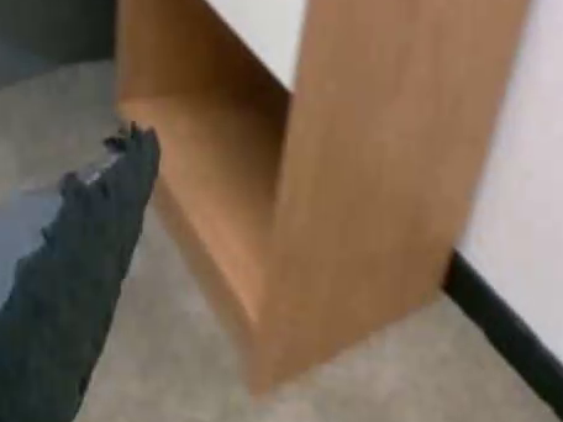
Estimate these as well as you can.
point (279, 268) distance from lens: 0.60 m
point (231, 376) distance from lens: 0.68 m
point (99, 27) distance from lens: 1.05 m
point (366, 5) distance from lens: 0.52 m
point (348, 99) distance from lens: 0.55 m
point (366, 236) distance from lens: 0.66 m
